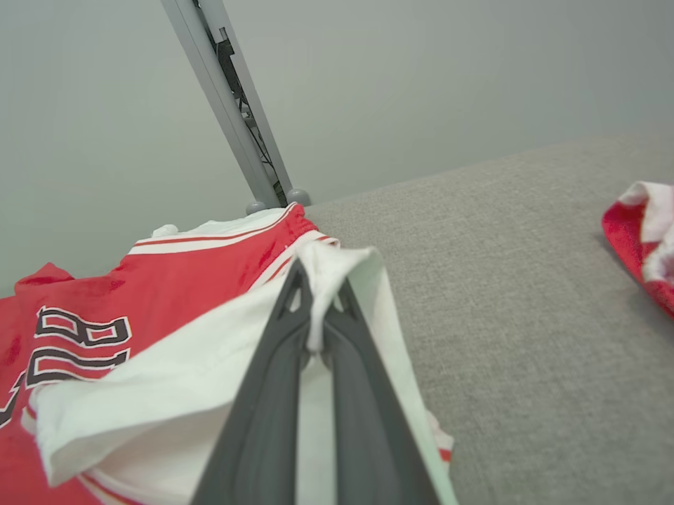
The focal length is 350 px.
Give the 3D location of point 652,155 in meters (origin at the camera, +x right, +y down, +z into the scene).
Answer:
(0.209, -0.065, 0.229)

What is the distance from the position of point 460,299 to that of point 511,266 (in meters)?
0.033

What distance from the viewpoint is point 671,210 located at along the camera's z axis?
14.6 cm

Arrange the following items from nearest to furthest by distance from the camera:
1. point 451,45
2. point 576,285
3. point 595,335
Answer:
point 595,335 → point 576,285 → point 451,45

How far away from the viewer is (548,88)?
514 mm

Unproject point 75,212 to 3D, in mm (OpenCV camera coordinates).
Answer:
(-488, -74, 610)

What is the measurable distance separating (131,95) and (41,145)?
19.2 centimetres

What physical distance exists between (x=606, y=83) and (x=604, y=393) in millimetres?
580

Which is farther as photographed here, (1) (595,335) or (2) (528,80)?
(2) (528,80)

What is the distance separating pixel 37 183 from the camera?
0.574m

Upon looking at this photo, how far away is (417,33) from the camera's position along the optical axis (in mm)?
468

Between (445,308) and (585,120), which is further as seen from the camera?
(585,120)

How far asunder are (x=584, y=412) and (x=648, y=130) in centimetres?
25.6

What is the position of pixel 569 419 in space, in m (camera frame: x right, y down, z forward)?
(0.077, 0.056, 0.116)

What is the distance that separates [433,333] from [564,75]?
54.2cm

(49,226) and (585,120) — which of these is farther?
(49,226)

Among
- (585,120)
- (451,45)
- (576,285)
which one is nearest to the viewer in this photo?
(576,285)

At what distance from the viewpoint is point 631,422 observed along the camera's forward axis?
4.35 inches

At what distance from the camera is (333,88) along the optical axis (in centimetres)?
50.8

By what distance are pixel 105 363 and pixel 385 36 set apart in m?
0.499

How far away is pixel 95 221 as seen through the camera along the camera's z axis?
0.625 metres

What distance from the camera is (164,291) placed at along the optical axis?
22.6 centimetres

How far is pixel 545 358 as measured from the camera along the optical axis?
0.133 m
